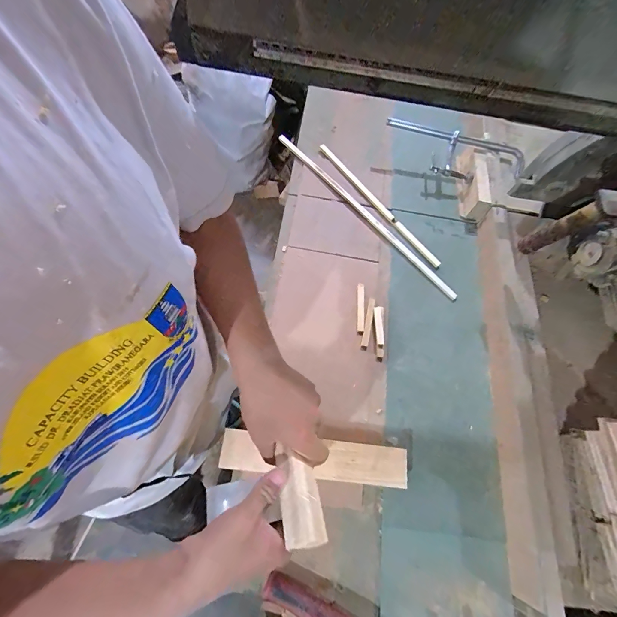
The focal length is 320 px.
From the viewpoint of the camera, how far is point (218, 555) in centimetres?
29.8

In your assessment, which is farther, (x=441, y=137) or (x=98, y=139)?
(x=441, y=137)

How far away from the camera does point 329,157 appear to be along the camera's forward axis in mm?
844

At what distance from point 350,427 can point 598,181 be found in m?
0.612

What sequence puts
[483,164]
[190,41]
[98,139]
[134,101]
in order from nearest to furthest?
[98,139] → [134,101] → [190,41] → [483,164]

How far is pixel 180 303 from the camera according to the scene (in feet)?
0.884

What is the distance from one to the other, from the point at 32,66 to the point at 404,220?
724mm

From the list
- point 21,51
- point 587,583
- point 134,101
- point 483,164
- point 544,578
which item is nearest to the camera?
point 21,51

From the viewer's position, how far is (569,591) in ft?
1.805

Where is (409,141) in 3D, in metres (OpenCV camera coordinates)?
(0.259, -0.425, 0.821)

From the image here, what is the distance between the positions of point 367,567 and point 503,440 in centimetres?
30.7

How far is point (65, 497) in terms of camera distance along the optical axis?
28.1 cm

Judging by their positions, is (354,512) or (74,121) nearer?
(74,121)

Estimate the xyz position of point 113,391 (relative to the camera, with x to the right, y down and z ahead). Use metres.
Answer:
(-0.152, 0.064, 0.251)

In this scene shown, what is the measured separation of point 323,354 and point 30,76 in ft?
1.781

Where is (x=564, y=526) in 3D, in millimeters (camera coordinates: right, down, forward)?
(375, 320, 472)

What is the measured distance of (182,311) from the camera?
0.273 meters

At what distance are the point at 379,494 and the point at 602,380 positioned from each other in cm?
50.3

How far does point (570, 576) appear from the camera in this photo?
55.1cm

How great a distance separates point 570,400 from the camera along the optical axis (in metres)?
0.690

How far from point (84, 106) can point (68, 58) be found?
0.023 metres

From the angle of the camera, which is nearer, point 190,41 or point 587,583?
point 190,41

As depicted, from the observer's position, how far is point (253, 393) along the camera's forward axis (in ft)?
1.194
